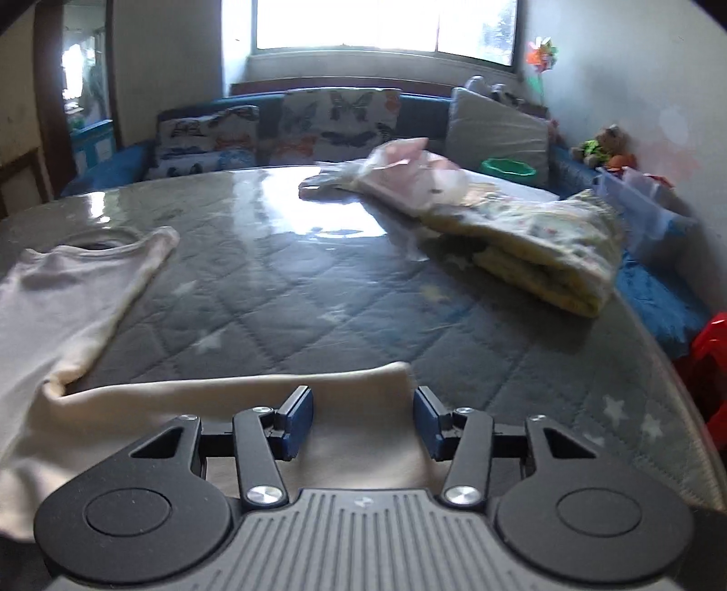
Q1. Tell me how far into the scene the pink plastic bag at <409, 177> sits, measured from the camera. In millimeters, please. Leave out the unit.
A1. 334

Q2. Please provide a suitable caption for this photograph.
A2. A black gripper faces a cloth on a table covered with a quilted, star-patterned cover.

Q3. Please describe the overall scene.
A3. The photograph shows an indoor room with a table under a quilted, star-patterned cover, on which lie a light-edged cloth, a pinkish plastic item and a folded patterned cloth. Behind the table are a blue seat with cushions and a bright window. The black fingers of a gripper are visible in the foreground.

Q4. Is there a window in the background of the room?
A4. Yes, there is.

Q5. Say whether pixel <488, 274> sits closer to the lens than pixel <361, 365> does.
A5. No.

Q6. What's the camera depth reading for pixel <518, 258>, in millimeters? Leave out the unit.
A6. 262

